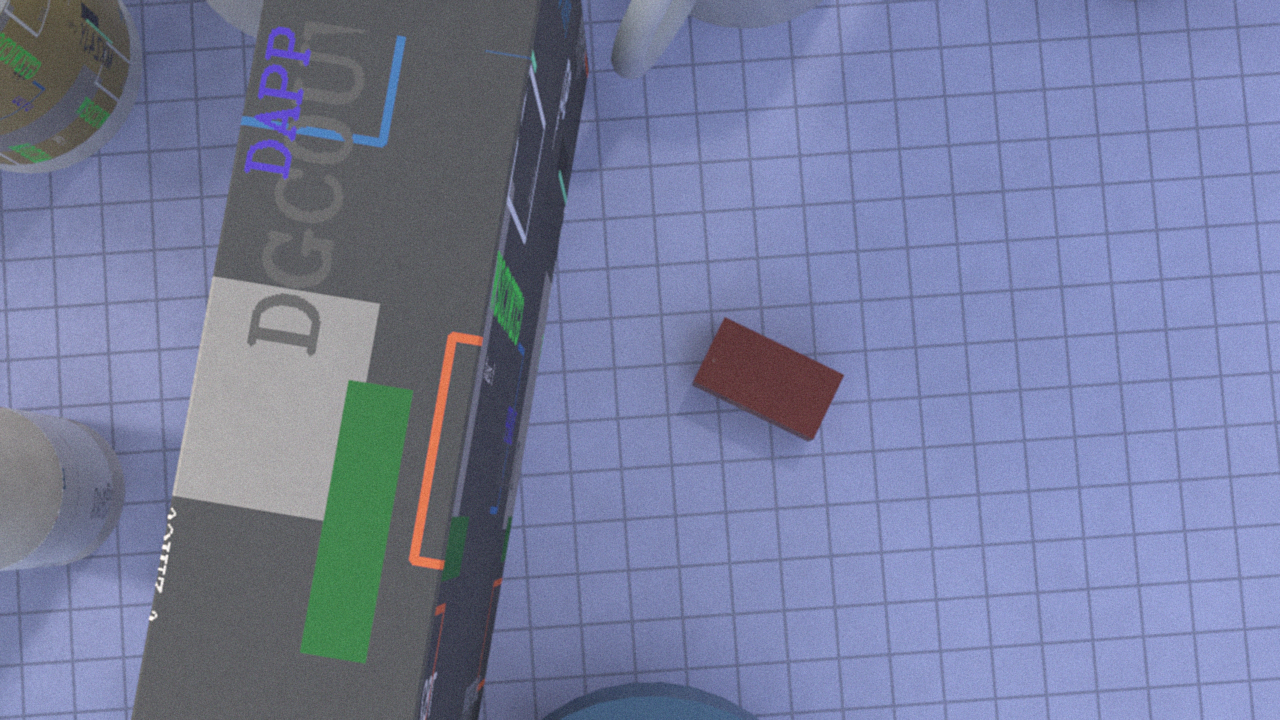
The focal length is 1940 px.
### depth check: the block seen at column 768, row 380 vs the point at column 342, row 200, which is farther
I'd go with the block seen at column 768, row 380.

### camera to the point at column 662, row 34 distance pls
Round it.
59 cm from the camera.

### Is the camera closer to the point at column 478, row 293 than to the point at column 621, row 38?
Yes

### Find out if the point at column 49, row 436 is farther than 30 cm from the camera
Yes

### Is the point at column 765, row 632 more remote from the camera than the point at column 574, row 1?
Yes

